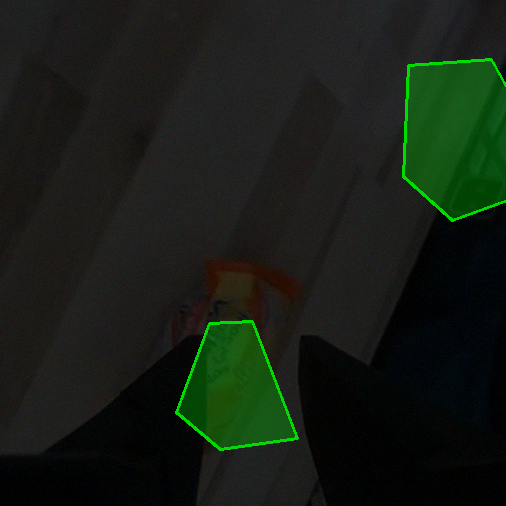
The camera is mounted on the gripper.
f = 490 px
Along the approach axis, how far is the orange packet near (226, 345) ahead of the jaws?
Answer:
188 millimetres
